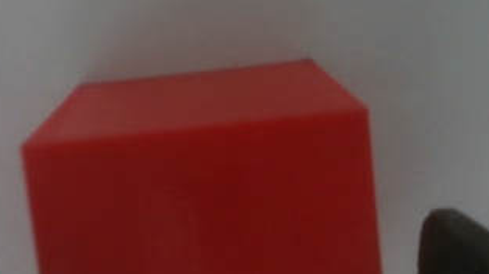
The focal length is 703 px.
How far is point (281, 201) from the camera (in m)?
0.108
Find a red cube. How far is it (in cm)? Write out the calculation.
Pixel: (204, 222)
Opposite edges: (35, 241), (375, 212)
Span in the image = √((375 − 35)² + (241 − 212)²) = 341 px
Physical span ≈ 5.3 cm
Distance = focal length × physical span ÷ span in the image = 703 × 5.3 ÷ 341 = 10.9 cm
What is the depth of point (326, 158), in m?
0.110
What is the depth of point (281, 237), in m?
0.108
